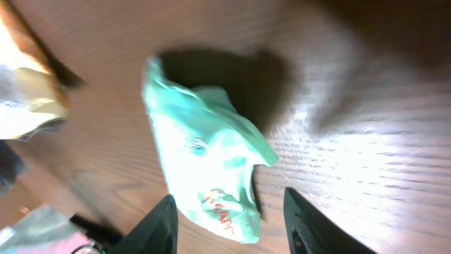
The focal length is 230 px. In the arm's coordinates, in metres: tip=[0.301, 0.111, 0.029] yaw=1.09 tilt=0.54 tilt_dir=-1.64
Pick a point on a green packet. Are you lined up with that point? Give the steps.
Green packet: at (212, 144)
Spot straight below the gripper: (245, 174)
Gap right in the image ≈ -0.014 m
Gap up in the image ≈ 0.020 m
Image right, in the arm's axes = (cos(yaw), sin(yaw)) = (cos(1.09), sin(1.09)) = (0.462, 0.887)
Image up, in the arm's axes = (-sin(yaw), cos(yaw)) = (-0.887, 0.462)
Move = gap right × image right + gap up × image up = -0.014 × (0.462, 0.887) + 0.020 × (-0.887, 0.462) = (-0.024, -0.003) m
New position = tip + move = (0.301, 0.111) + (-0.024, -0.003) = (0.277, 0.108) m
Length of the move = √((-0.024)² + (-0.003)²) = 0.024 m
Lined up (within 0.02 m)? 0.024 ≥ 0.02, so no
